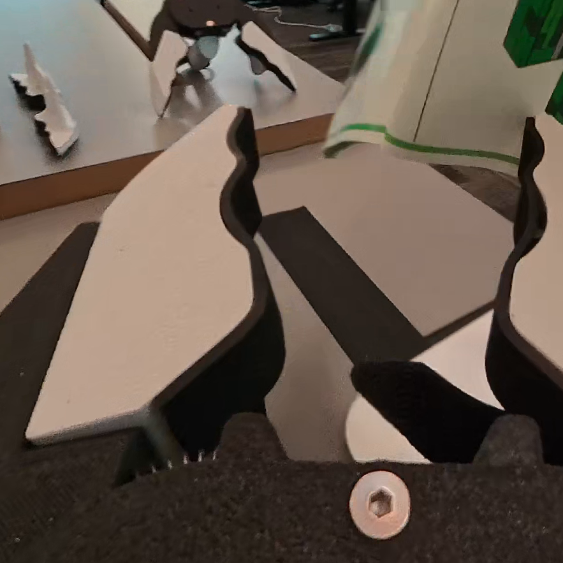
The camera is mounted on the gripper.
sensor-to-spot at (57, 0) distance = 93.5 cm
estimated depth of the spot at (108, 146) = 48.3 cm
the spot at (66, 429) range from camera = 7.1 cm
distance camera to the spot at (495, 67) = 13.0 cm
